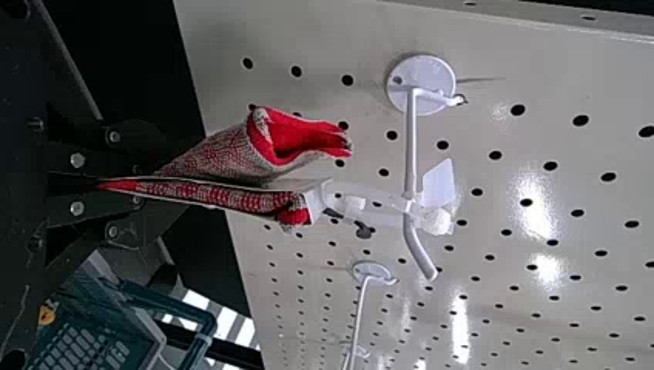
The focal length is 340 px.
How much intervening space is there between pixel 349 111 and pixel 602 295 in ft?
0.744

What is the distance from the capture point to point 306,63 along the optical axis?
0.183 m

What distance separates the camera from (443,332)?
1.094 feet

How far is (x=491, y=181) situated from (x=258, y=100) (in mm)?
150

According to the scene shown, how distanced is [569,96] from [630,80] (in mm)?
22

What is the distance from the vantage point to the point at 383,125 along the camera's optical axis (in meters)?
0.195

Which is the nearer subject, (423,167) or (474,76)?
(474,76)

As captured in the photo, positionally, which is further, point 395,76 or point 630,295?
point 630,295

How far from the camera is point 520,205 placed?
20.6cm

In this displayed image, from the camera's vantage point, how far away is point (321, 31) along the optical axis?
0.553ft

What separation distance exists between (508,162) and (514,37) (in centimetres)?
7.0

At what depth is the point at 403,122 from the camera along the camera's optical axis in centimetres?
19.0

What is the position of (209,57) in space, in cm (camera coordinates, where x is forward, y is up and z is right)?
(19.7, 7.5, -7.0)

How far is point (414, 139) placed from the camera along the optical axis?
147mm

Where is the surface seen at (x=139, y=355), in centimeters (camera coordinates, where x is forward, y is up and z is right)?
(44.3, -23.0, -25.1)

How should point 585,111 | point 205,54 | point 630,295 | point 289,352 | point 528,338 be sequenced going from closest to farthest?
point 585,111
point 205,54
point 630,295
point 528,338
point 289,352

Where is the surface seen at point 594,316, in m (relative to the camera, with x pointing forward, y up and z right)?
(0.257, -0.104, 0.208)

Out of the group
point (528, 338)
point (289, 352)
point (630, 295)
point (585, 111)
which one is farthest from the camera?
point (289, 352)

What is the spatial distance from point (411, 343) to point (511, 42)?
325 millimetres

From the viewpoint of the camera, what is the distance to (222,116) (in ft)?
0.732

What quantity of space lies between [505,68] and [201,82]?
17.3 cm

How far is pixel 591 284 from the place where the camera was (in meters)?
0.235

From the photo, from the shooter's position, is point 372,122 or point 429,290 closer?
point 372,122
